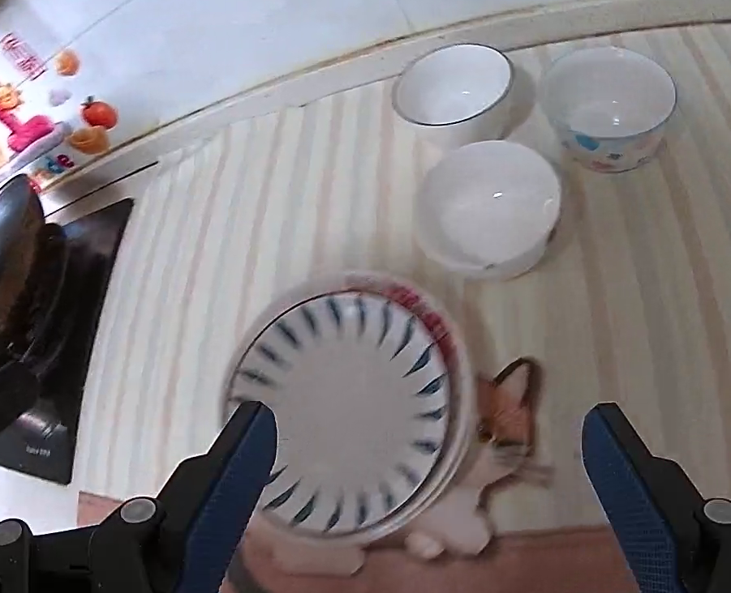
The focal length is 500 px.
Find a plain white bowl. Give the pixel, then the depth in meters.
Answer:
(488, 208), 0.404 meters

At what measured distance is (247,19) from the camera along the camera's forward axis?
1.575 feet

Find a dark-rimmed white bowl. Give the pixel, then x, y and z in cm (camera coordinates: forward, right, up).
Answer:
[453, 88], at (45.5, 8.3, 20.3)

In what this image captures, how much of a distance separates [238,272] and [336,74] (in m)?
0.25

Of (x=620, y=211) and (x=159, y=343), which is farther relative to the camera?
(x=159, y=343)

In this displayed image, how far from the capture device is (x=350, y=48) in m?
0.52

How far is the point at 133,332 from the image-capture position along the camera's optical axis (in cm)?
53.5

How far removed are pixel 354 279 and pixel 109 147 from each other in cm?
51.6

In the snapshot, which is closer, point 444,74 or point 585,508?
point 585,508

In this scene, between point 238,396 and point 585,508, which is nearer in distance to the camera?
point 585,508

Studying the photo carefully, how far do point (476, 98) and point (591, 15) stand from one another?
0.16 metres

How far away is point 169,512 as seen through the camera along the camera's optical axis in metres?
0.08

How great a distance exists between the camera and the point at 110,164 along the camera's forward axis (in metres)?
0.68

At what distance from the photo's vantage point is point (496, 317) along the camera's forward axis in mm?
370

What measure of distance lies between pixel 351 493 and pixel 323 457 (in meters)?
0.04

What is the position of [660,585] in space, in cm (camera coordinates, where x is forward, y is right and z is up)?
(6.2, 4.7, -4.9)

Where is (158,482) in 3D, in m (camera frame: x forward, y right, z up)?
(0.436, -0.204, -0.179)

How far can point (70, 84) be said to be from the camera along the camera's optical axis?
1.793 feet

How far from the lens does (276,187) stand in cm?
53.2
